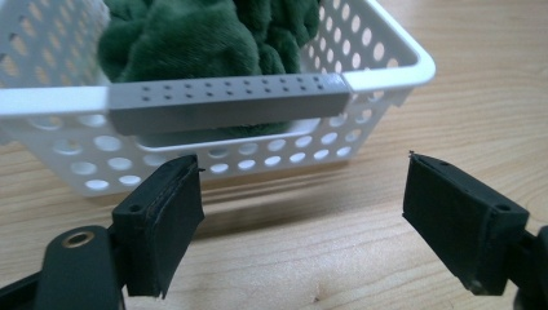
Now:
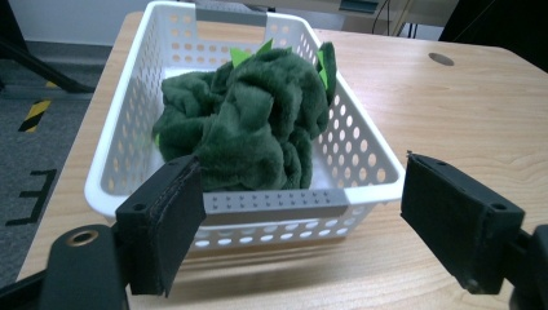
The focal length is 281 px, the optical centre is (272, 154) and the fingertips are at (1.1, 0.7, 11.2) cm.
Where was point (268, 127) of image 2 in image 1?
[230, 2]
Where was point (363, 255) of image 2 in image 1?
[372, 180]
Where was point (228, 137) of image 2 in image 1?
[172, 17]
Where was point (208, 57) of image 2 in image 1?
out of view
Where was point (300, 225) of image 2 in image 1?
[288, 142]
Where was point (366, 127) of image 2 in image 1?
[369, 10]
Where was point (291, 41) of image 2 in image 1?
out of view
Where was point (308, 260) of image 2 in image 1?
[303, 190]
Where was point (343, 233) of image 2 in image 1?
[345, 154]
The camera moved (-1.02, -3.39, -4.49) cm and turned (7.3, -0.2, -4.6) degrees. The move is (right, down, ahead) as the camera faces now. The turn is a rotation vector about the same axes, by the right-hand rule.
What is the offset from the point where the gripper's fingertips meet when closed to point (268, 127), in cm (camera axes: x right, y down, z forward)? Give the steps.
Same point in image 1: (230, 2)
Lens distortion: small
With the camera's turn undone = (230, 2) rotated by (-7.3, 0.2, 4.6) degrees = (244, 43)
Parallax in y = 43 - 127 = -84 px
Pixels from centre = 43 - 154 = -111 px
Depth = (focal length × move down - pixels from centre × move ahead) / parallax = (281 × (-3.39) - (-111) × (-4.49)) / (-84) = (-952.59 - 498.39) / (-84) = -1450.98 / (-84) = 17.3 cm
Right of the camera = (x - centre x) × depth / focal length = (268 - 272) × 17.3 / 281 = -0.2 cm
Down from the camera = (y - centre y) × depth / focal length = (127 - 154) × 17.3 / 281 = -1.7 cm
Offset = (right, down, depth) - fingertips = (-0.2, -1.7, 17.3) - (1.1, 0.7, 11.2) = (-1.3, -2.4, 6.1) cm
Between the fingers? no
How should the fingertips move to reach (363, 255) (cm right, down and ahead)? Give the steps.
Same point in image 1: (372, 180)
Lens distortion: small
With the camera's turn undone = (372, 180) rotated by (-7.3, 0.2, 4.6) degrees = (371, 225)
Parallax in y = 225 - 255 = -30 px
Pixels from centre = 225 - 154 = 71 px
Depth = (focal length × move down - pixels from centre × move ahead) / parallax = (281 × (-3.39) - 71 × (-4.49)) / (-30) = (-952.59 - (-318.79)) / (-30) = -633.8 / (-30) = 21.1 cm
Right of the camera = (x - centre x) × depth / focal length = (363 - 272) × 21.1 / 281 = 6.8 cm
Down from the camera = (y - centre y) × depth / focal length = (255 - 154) × 21.1 / 281 = 7.6 cm
Offset = (right, down, depth) - fingertips = (6.8, 7.6, 21.1) - (1.1, 0.7, 11.2) = (5.7, 6.9, 9.9) cm
Between the fingers? no
